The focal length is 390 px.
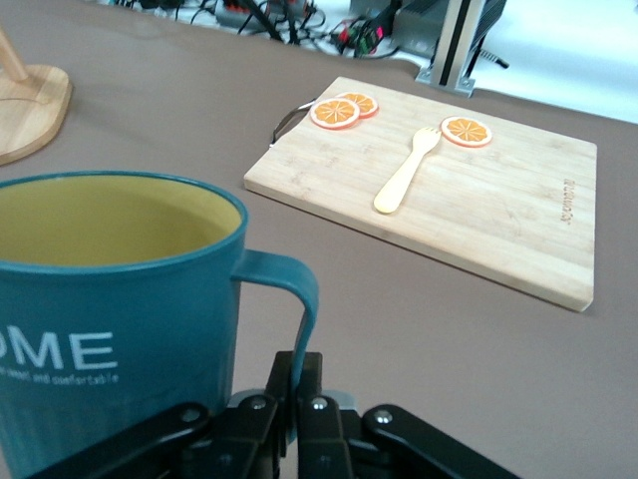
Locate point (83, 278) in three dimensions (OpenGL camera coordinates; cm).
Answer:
(-4.9, -0.7, -7.9)

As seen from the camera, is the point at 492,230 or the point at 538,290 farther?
the point at 492,230

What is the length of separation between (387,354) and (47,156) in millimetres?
422

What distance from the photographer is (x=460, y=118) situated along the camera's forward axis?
1.521ft

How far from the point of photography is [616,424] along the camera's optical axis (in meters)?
0.263

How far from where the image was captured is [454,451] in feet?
0.317

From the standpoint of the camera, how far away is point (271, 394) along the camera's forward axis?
12.7 centimetres

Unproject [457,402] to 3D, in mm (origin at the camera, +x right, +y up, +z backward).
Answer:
(95, -111, -269)

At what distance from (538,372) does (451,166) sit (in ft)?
0.720

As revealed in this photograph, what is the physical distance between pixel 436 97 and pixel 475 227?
249mm

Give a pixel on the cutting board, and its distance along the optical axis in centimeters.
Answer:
(469,189), 38.8 centimeters

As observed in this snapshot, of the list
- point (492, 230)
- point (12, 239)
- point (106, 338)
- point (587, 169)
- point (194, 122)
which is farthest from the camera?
point (194, 122)

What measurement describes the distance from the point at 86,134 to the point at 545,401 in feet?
1.754

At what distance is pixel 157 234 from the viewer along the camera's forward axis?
13.3 cm

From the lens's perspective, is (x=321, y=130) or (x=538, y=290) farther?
(x=321, y=130)

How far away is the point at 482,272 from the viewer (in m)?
0.334

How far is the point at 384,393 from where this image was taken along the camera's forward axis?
272 millimetres

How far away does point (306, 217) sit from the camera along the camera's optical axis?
1.245 ft
